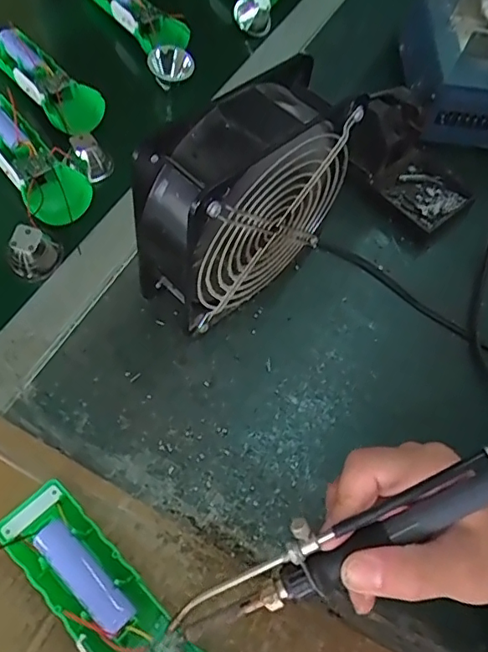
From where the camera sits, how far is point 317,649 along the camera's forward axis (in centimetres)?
30.3

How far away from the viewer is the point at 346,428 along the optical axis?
37.6cm

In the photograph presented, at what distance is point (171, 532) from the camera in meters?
0.324

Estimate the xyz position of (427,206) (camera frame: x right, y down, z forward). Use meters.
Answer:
(0.151, -0.098, 0.455)

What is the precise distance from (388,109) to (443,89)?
0.055m

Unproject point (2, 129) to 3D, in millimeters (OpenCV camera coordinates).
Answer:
(-185, -150, 416)

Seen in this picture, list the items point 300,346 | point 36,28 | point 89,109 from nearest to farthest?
point 300,346 → point 89,109 → point 36,28

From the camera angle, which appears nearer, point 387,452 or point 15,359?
point 387,452

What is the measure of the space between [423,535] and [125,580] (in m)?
0.154

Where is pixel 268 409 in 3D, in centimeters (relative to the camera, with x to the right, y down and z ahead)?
(1.7, 5.7, 37.7)

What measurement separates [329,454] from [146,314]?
0.525ft

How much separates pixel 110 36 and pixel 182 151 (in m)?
0.304

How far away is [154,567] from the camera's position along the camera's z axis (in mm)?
313

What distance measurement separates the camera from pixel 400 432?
38.1cm

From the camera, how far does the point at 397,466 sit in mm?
254

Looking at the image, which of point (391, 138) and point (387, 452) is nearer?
point (387, 452)

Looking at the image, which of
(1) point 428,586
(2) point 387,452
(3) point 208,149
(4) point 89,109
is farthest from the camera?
(4) point 89,109

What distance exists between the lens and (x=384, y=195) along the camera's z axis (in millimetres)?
447

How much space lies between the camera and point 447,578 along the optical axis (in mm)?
237

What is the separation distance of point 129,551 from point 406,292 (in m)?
0.272

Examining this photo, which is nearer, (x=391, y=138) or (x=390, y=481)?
(x=390, y=481)

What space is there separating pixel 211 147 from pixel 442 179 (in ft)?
0.829

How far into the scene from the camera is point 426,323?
0.421 metres
